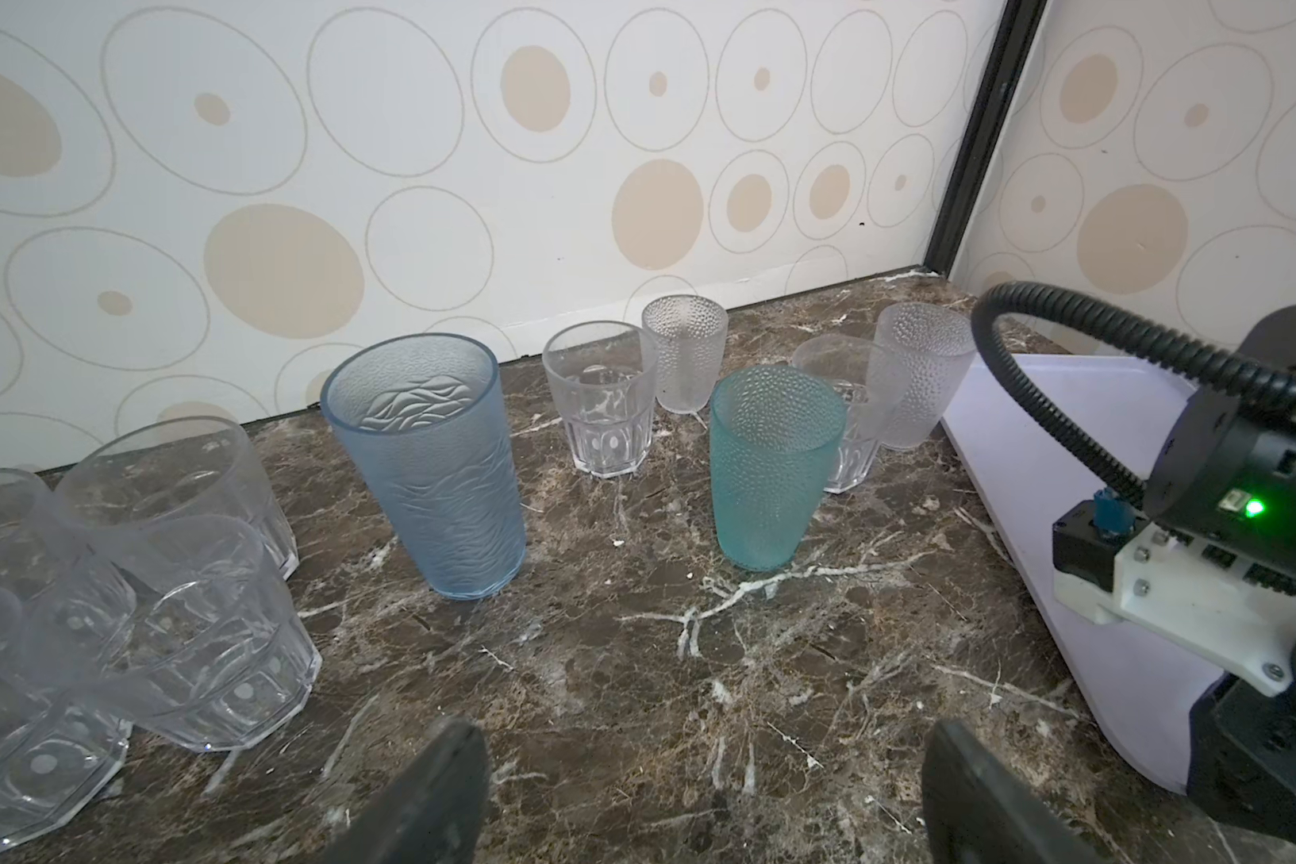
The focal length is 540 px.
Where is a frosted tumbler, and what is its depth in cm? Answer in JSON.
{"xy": [921, 331], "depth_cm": 43.8}
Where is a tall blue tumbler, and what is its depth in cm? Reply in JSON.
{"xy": [413, 404], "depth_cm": 31.2}
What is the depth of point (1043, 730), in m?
0.298
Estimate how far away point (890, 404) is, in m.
0.424
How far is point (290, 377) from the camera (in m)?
0.485
